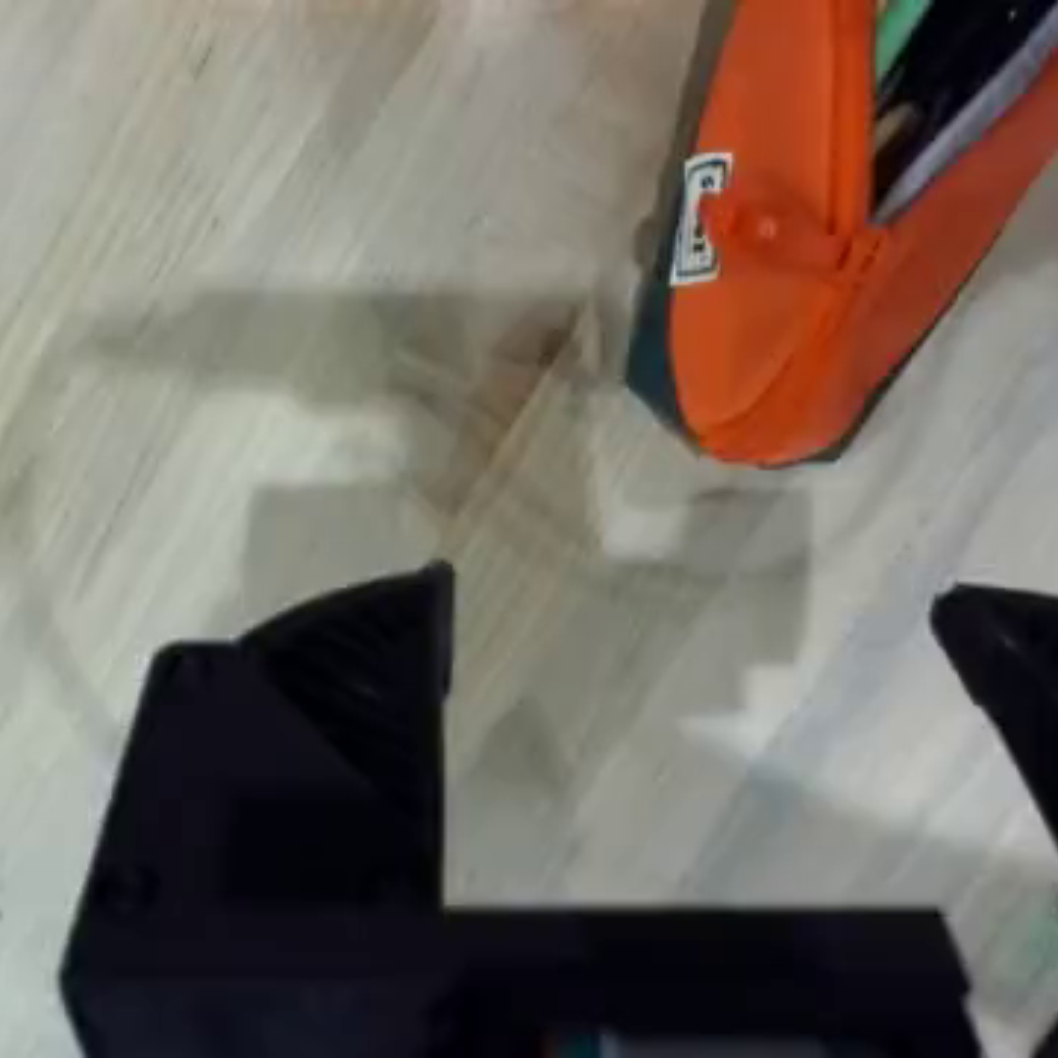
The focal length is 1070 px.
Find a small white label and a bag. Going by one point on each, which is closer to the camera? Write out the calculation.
Small white label: at (709, 166), depth ≈ 31.6 cm
Bag: at (800, 292), depth ≈ 27.7 cm
Comparison: 27.7 < 31.6
Closer: bag
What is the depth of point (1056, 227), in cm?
36.6
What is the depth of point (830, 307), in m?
0.273
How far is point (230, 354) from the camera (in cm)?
35.2
